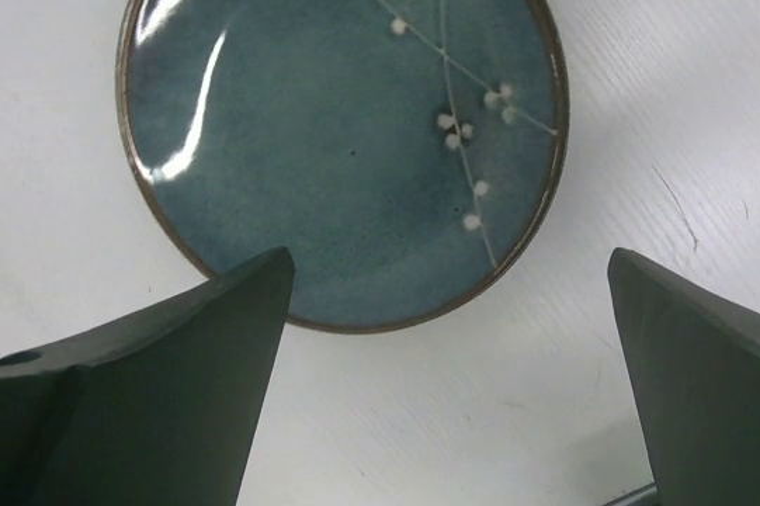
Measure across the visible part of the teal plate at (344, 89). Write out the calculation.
Actual size ≈ 21.7 cm
Edge pixels: (118, 94), (566, 94)
Size in the image = 566 - 118 = 448 px
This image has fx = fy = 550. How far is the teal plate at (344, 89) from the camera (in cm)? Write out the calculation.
Distance = focal length · actual size / size in the image = 550 · 21.7 / 448 = 26.6 cm
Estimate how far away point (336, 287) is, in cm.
28.2
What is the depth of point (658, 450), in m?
0.115
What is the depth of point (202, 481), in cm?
9.9
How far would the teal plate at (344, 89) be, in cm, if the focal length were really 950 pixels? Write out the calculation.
Distance = focal length · actual size / size in the image = 950 · 21.7 / 448 = 46.0 cm
